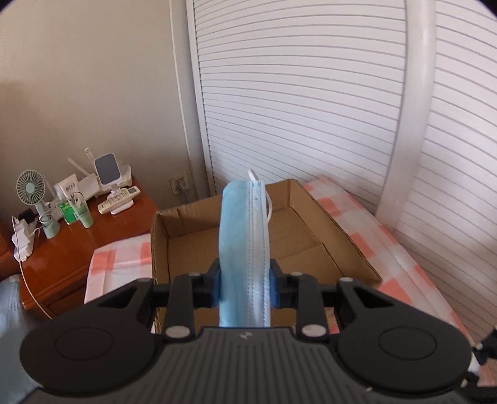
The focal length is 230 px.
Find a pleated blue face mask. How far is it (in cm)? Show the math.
Location: (244, 235)
Edges: (219, 254), (269, 253)
Span in the image = √((269 - 219)² + (254 - 253)²) = 50 px
Real span ≈ 3.2 cm
Depth = focal length · real span / span in the image = 230 · 3.2 / 50 = 14.7 cm
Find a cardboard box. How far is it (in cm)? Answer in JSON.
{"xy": [307, 241], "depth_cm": 36.9}
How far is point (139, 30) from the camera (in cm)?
57.3
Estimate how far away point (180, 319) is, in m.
0.07
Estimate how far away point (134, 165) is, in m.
0.84
